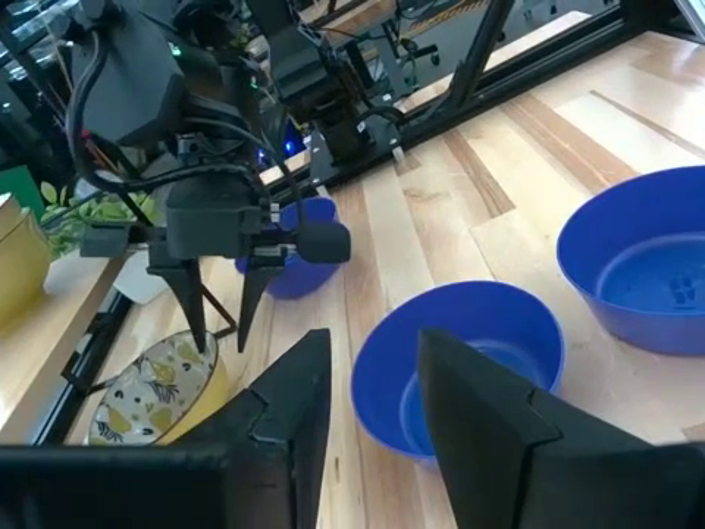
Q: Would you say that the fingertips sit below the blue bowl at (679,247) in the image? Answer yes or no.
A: Yes
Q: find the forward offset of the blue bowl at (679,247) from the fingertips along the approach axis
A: 19.7 centimeters
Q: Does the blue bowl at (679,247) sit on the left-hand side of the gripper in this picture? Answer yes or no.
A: No
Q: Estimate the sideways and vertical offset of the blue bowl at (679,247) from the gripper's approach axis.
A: 21.2 centimeters to the right; 3.6 centimeters down
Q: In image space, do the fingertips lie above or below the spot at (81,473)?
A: Above
